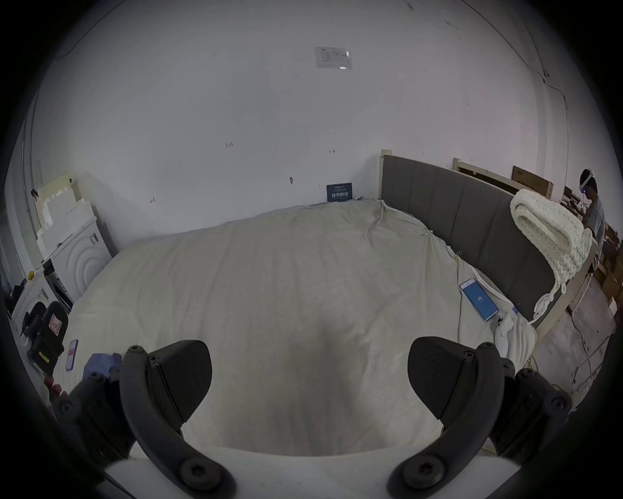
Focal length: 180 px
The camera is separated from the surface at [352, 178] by 115.6 cm.
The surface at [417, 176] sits 74.7 cm from the camera.
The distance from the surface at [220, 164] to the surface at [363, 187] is 94.9 cm.
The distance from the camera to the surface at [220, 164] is 94.6 cm.
